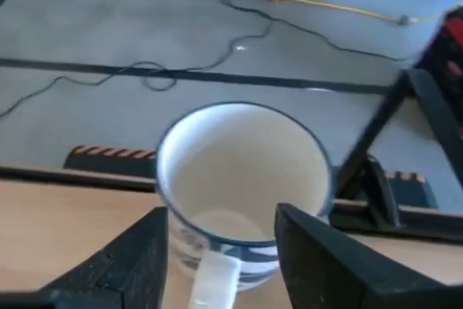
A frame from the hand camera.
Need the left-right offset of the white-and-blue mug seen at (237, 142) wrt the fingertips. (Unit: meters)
right by 0.016 m

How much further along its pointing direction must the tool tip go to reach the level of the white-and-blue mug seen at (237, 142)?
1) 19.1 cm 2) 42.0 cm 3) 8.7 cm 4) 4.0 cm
3)

